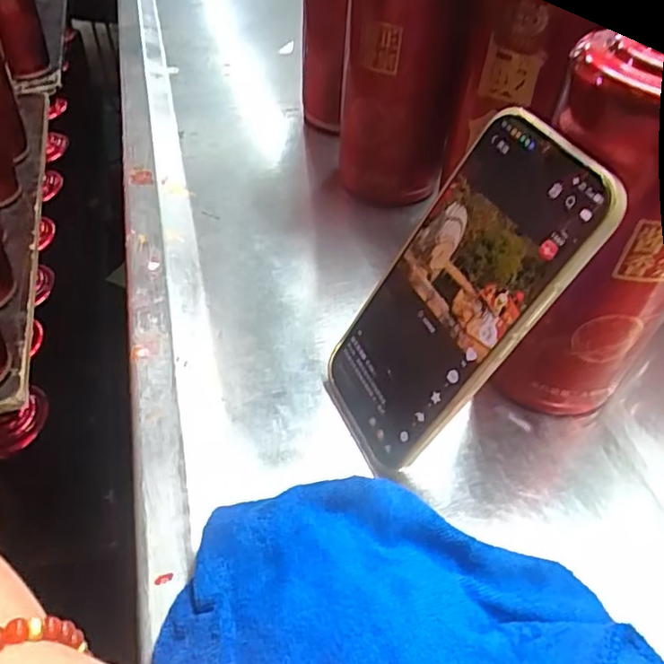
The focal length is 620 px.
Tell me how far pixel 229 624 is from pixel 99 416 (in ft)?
2.051

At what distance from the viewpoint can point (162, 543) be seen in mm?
263

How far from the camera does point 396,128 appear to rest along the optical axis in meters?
0.428

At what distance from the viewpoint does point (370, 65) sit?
1.291 feet

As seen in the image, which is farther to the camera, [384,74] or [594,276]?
[384,74]

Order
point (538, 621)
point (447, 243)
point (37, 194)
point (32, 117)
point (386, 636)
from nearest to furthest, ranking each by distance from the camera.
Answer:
1. point (386, 636)
2. point (538, 621)
3. point (447, 243)
4. point (37, 194)
5. point (32, 117)

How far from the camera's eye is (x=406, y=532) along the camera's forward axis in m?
0.258

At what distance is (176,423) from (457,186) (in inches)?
6.88

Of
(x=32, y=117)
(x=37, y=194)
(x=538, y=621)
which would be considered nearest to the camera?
(x=538, y=621)

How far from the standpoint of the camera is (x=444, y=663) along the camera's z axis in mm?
204

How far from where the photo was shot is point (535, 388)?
1.021 feet

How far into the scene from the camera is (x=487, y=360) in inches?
9.80

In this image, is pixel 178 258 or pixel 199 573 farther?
pixel 178 258

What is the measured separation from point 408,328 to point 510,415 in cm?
8.0

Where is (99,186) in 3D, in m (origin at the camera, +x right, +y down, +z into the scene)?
(-0.376, -0.236, 0.999)

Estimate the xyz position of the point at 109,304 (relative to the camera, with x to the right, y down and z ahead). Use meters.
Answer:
(-0.288, -0.035, 0.803)

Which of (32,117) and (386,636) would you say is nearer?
(386,636)

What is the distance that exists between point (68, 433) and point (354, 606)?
2.128 ft

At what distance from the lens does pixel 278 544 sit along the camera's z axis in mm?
241

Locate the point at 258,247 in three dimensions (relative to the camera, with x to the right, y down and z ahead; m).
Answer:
(-0.050, -0.057, 0.419)

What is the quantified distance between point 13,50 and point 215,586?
905 mm

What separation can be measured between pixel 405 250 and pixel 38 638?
0.681 ft

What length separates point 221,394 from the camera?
1.074 ft
